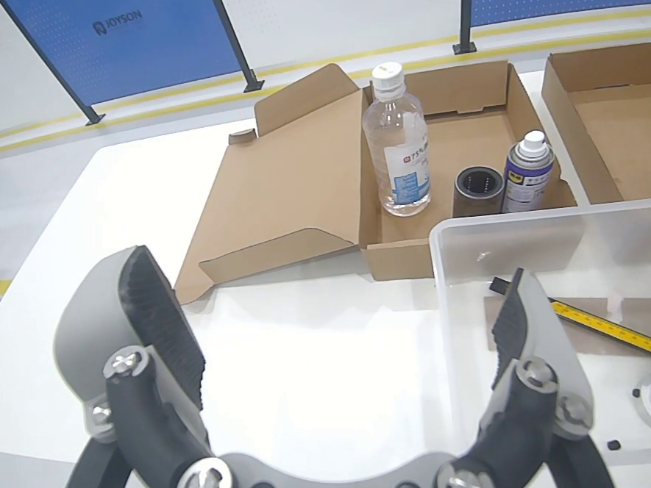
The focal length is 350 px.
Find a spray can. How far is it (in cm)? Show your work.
Position in the image: (529, 162)
Endpoints: (505, 168), (548, 177)
Apparent span = √((548 - 505)² + (177 - 168)²) = 44 px
Real span ≈ 4.2 cm
Depth = focal length × real span / apparent span = 350 × 4.2 / 44 = 33.4 cm
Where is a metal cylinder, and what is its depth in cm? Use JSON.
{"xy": [477, 188], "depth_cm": 40.0}
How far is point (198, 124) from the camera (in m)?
2.48
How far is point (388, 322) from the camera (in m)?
0.38
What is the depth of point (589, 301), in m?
0.34
